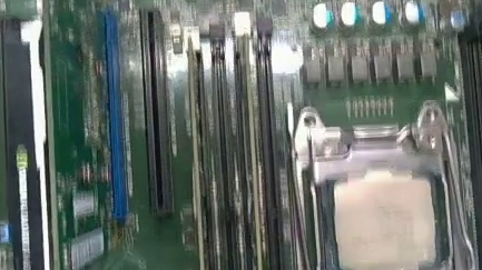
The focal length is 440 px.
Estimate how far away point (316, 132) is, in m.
0.196
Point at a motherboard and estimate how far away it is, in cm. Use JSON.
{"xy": [274, 98], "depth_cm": 19.8}
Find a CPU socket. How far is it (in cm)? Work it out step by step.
Position in the image: (385, 252)
Endpoints: (295, 226), (463, 215)
Span in pixels = √((463 − 295)² + (226 − 215)²) = 168 px
Actual span ≈ 7.5 cm
Depth = focal length × actual span ÷ span in pixels = 440 × 7.5 ÷ 168 = 19.6 cm
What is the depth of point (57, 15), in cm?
13.4
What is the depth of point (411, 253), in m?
0.190
